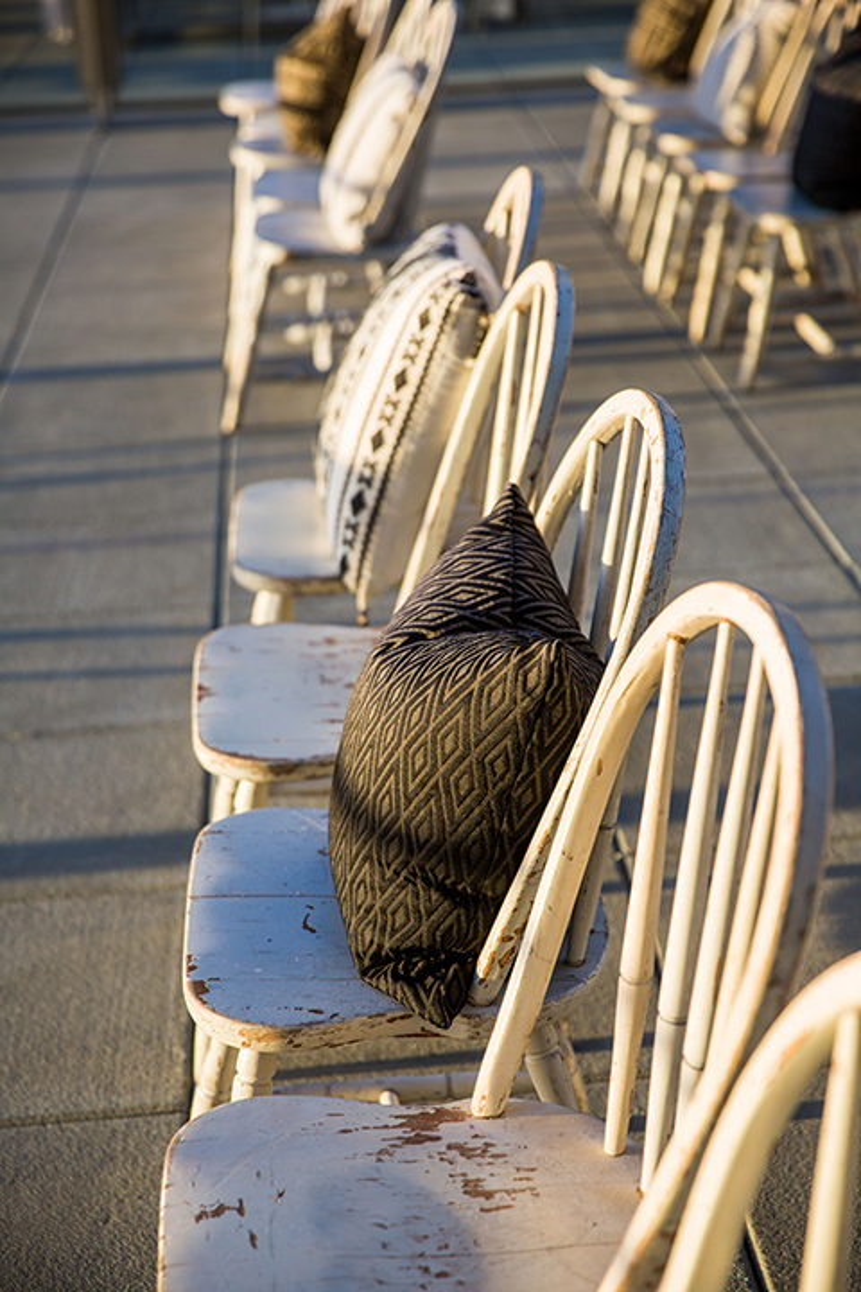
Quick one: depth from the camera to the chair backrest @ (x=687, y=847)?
The chair backrest @ (x=687, y=847) is at a depth of 1.29 m.
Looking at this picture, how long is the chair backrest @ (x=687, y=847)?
Tip to tip, the chair backrest @ (x=687, y=847) measures about 0.47 m.
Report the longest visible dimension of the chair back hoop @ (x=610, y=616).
The length of the chair back hoop @ (x=610, y=616) is about 0.48 m.
